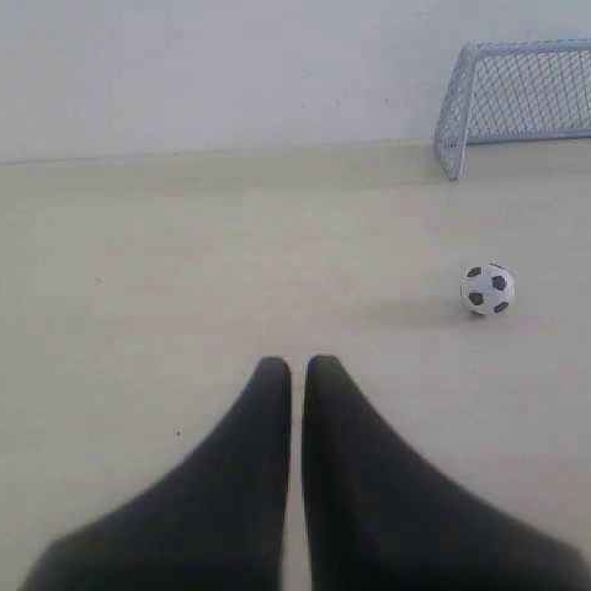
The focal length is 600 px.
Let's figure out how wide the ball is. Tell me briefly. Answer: Maybe 0.034 m.
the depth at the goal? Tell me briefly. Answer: Roughly 0.654 m.
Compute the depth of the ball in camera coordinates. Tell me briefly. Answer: 0.399 m, roughly.
